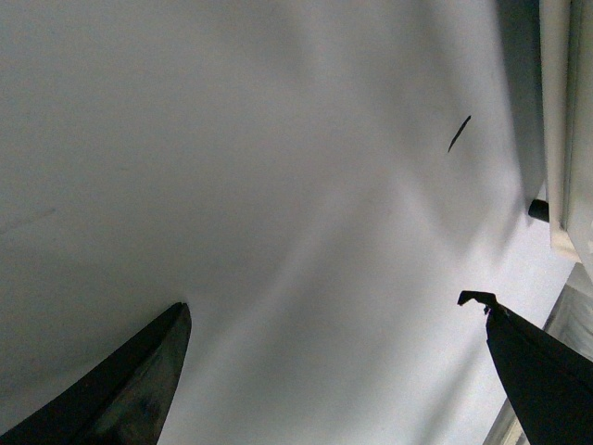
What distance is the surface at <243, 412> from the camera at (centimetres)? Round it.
13
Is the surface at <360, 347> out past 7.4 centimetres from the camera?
yes
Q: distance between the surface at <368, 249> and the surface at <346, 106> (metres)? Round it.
0.06
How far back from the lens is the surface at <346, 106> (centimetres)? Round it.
12
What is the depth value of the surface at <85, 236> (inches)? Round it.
3
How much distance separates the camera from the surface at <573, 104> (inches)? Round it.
7
